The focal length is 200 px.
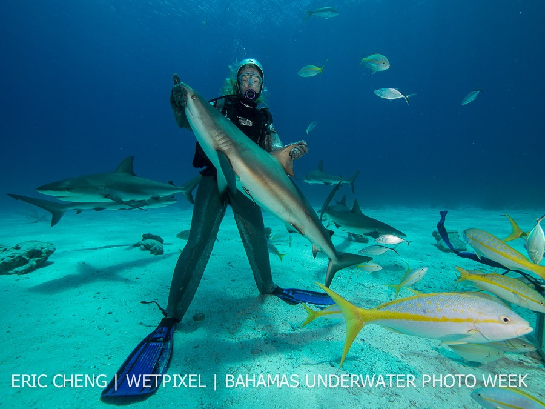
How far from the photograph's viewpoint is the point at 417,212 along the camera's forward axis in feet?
52.5

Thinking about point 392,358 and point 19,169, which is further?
point 19,169

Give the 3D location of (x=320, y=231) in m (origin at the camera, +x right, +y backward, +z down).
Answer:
(0.48, -2.05, 0.27)

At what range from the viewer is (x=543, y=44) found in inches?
1919

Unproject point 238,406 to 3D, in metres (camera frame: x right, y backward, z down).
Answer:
(-0.27, -1.64, 1.62)

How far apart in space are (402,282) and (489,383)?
3.56 feet

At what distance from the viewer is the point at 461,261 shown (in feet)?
15.7

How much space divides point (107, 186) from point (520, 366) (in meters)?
6.48

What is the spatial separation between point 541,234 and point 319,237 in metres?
2.16

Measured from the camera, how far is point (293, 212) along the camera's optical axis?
194cm

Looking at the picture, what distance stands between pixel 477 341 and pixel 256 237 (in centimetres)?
255

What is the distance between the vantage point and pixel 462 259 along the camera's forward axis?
16.2ft

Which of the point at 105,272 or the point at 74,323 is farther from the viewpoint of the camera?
the point at 105,272

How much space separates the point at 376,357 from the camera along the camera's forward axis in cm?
216

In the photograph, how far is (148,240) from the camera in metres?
5.62

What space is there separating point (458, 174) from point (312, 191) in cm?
6648

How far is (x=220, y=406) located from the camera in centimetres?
164

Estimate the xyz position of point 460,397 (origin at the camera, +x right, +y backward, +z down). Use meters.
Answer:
(1.58, -1.71, 1.62)

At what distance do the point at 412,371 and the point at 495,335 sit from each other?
1.12m

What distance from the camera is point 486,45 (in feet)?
174

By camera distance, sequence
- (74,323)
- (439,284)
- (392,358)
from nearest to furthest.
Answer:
(392,358), (74,323), (439,284)

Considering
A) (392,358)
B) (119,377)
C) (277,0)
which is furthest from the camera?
(277,0)

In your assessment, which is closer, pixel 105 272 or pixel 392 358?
pixel 392 358
